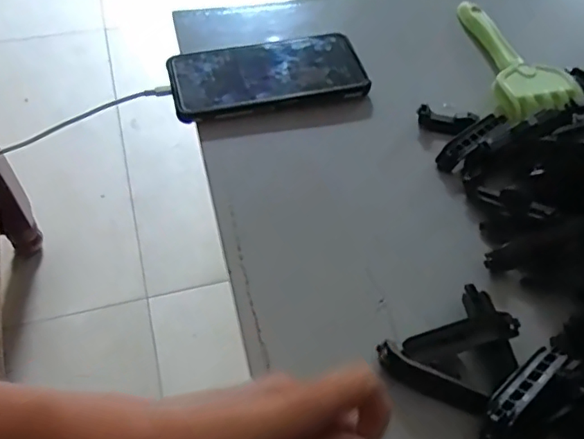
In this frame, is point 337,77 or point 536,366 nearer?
point 536,366

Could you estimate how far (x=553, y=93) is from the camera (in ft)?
1.572

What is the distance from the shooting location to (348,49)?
511 mm

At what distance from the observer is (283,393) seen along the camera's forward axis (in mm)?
255

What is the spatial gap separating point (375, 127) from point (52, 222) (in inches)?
30.99

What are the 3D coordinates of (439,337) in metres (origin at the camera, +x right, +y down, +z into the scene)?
(0.092, 0.073, 0.347)

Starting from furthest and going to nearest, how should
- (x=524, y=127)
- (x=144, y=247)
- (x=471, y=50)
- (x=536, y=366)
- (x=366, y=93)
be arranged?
1. (x=144, y=247)
2. (x=471, y=50)
3. (x=366, y=93)
4. (x=524, y=127)
5. (x=536, y=366)

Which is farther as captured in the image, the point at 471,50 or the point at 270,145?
the point at 471,50

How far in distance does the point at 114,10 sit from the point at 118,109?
1.464 feet

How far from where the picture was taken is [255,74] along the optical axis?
19.06 inches

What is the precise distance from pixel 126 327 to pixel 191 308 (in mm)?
116

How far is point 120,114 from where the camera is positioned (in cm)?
122.5

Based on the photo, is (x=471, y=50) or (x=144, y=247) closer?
(x=471, y=50)

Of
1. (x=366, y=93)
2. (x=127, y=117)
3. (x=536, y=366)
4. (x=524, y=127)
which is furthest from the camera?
(x=127, y=117)

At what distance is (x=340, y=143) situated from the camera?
463 millimetres

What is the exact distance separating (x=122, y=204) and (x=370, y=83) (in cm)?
74.7

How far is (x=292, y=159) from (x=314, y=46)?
130 mm

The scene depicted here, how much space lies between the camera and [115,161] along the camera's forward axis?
45.65 inches

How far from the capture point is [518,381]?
32.7cm

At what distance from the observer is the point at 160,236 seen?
110.0 centimetres

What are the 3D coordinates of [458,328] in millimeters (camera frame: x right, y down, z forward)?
(104, 68, 347)

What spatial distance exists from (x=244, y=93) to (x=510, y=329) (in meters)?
0.278

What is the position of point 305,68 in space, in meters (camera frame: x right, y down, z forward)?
(0.012, -0.135, 0.493)
